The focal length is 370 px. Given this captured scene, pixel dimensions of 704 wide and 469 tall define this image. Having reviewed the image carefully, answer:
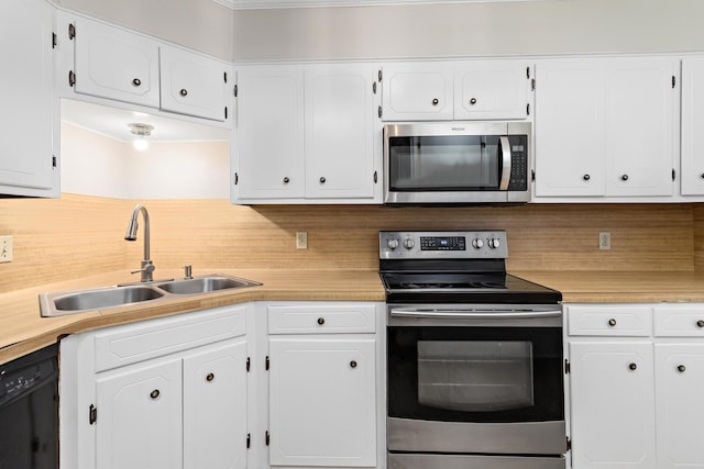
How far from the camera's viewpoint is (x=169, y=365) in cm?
141

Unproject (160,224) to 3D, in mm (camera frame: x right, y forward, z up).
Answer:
(-1216, 2332, 63)

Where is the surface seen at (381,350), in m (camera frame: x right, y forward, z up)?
(0.13, 1.66, -0.53)

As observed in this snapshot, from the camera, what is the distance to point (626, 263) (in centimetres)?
222

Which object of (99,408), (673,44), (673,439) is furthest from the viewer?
(673,44)

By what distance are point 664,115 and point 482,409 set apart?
173 centimetres

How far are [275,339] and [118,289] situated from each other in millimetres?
811

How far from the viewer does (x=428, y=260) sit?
2.16m

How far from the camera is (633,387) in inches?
61.7

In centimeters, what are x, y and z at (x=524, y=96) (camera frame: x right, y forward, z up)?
(89, 191, 72)

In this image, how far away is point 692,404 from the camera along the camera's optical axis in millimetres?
1555

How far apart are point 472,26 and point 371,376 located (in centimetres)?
184

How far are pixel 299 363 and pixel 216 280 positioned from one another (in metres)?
0.72

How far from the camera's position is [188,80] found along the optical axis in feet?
5.97

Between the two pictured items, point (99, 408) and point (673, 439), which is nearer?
point (99, 408)

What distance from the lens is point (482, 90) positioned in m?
1.91

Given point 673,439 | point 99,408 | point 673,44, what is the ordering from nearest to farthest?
point 99,408, point 673,439, point 673,44

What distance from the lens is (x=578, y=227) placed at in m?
2.24

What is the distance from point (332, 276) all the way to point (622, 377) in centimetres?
141

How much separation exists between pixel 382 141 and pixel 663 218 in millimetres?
1779

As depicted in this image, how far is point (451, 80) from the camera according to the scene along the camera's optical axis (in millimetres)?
1920

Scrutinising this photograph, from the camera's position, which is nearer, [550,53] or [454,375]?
[454,375]

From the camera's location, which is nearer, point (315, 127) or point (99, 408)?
point (99, 408)
